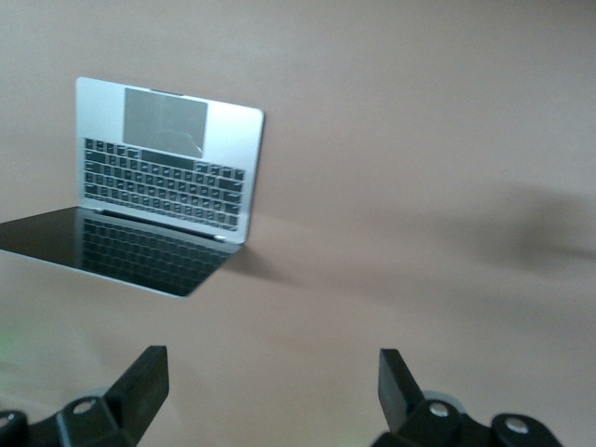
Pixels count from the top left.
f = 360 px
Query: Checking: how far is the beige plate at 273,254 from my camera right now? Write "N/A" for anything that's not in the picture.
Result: N/A
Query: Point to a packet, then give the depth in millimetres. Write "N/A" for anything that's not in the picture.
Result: N/A
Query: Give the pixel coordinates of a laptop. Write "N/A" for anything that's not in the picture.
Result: 168,186
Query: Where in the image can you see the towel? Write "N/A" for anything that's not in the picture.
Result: N/A
